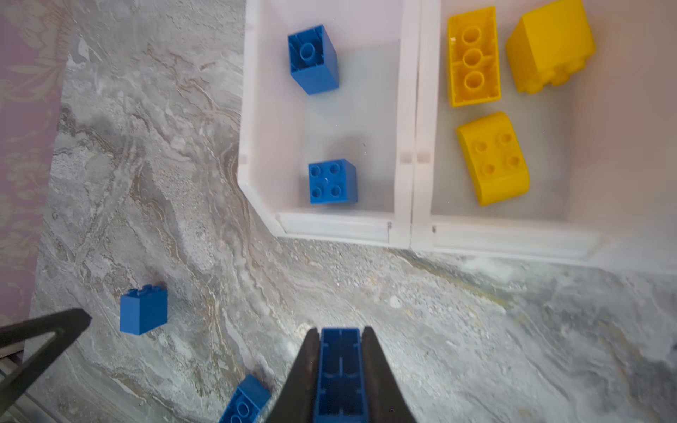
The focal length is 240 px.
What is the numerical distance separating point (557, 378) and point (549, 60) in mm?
214

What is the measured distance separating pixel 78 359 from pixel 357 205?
457 millimetres

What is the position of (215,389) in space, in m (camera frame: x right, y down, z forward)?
(-0.142, 0.195, 0.270)

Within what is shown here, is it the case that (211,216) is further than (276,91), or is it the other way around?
(211,216)

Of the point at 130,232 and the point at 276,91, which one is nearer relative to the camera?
the point at 276,91

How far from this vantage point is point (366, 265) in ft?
0.729

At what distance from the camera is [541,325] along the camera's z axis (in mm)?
182

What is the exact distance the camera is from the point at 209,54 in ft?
0.919

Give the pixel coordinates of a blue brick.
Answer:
(340, 369)

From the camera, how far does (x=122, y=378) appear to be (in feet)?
1.031

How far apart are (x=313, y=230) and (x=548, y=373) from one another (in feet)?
0.678

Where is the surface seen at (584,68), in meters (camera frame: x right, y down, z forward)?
(0.169, -0.089, 0.164)

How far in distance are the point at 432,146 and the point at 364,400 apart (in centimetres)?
11.4

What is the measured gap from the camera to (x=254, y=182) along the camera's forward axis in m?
0.173

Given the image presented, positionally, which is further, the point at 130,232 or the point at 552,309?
the point at 130,232

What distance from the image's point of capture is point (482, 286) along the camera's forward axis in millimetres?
194

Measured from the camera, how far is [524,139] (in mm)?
187

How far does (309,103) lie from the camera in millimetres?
242

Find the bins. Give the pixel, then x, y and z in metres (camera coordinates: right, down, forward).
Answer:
(330, 226), at (-0.008, 0.015, 0.190)
